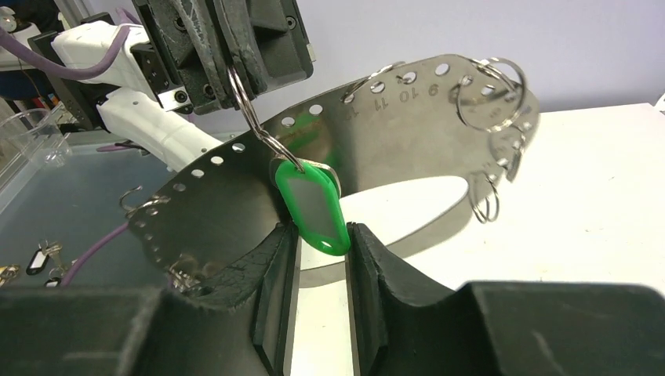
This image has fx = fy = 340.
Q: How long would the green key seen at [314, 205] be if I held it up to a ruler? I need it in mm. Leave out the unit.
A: 37
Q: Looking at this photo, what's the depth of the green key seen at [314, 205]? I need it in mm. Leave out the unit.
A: 129
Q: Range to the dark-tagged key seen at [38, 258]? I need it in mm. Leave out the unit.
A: 497
